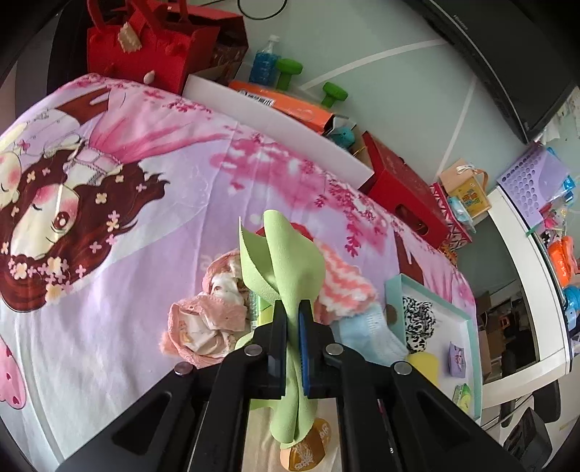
Input: Please determine how far apart the pink blanket near [145, 225] and the green cloth near [290, 254] are.
Output: 13.0 cm
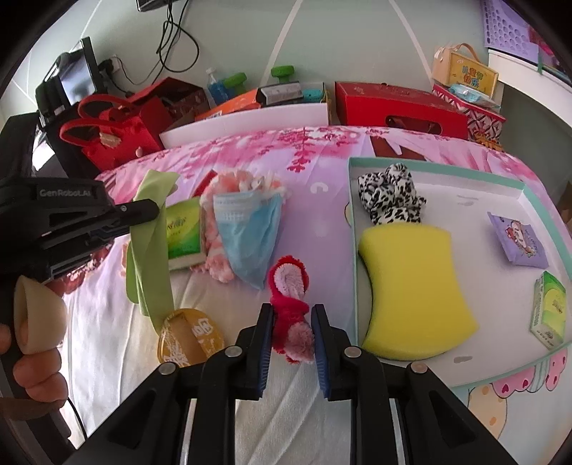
Input: Please determine how far apart the tray near [440, 168] and the yellow sponge near [415, 290] are.
Output: 18.4 cm
